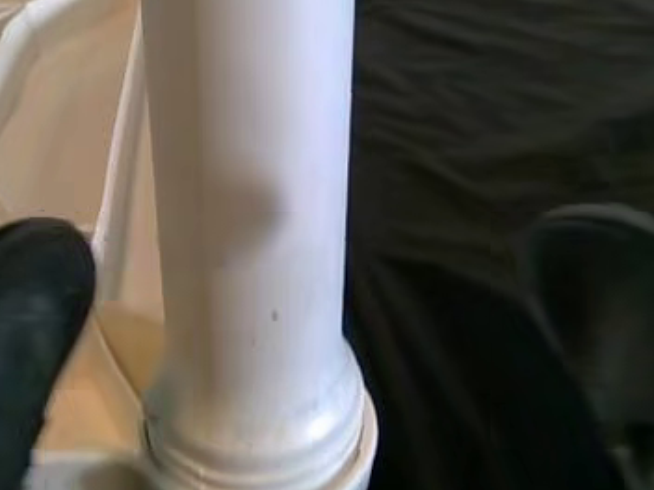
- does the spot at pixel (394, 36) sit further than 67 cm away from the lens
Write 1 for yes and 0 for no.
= 0
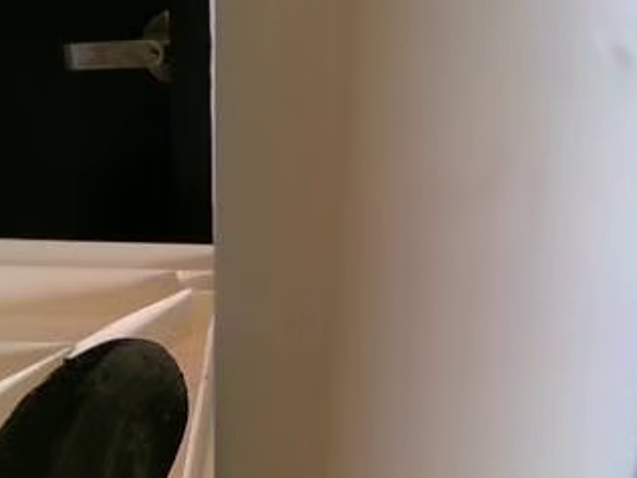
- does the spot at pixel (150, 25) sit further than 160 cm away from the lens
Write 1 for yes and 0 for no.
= 0
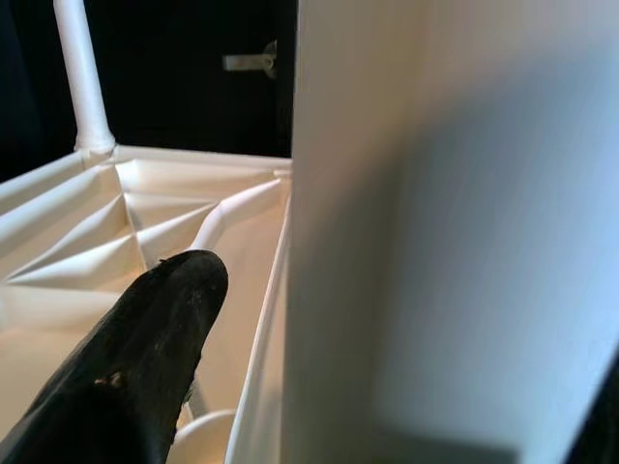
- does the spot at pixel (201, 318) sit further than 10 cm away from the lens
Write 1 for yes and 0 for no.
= 0
